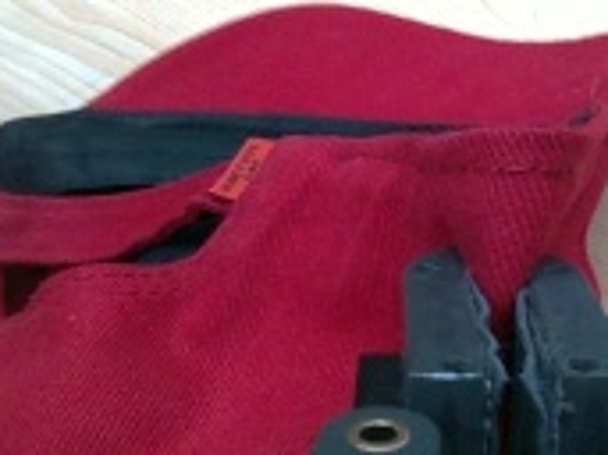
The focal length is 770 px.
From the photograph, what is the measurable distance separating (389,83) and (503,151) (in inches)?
5.91

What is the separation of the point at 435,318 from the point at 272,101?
0.179 metres

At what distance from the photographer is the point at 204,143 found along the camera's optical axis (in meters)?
0.234

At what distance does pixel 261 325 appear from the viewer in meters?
0.170

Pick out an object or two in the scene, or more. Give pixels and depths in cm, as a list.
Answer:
- cap (129,407): 16.6 cm

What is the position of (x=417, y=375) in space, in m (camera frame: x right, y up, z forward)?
(0.012, -0.015, 0.080)

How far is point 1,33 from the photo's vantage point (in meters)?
0.362

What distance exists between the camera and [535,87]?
234mm

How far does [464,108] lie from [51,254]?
0.127m

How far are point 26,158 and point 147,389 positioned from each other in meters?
0.099

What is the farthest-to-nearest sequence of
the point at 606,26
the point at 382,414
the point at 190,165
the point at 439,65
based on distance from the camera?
the point at 606,26, the point at 439,65, the point at 190,165, the point at 382,414

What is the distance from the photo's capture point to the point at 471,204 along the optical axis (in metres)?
0.113

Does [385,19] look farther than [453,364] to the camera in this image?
Yes

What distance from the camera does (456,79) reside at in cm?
24.9

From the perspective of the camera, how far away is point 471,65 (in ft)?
0.822

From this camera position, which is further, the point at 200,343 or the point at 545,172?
the point at 200,343

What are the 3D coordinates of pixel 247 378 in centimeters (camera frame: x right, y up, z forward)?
(-1.2, -3.2, 16.7)

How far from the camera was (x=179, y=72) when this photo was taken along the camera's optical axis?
275 mm
